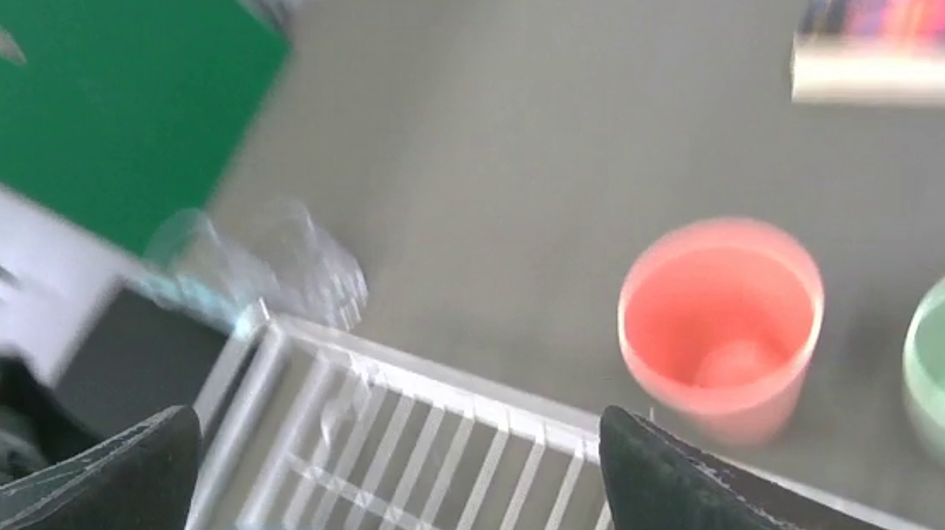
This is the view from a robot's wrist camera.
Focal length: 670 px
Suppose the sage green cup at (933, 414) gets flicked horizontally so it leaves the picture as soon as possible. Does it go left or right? right
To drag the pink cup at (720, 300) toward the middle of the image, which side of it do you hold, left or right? left
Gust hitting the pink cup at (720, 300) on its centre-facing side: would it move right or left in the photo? right
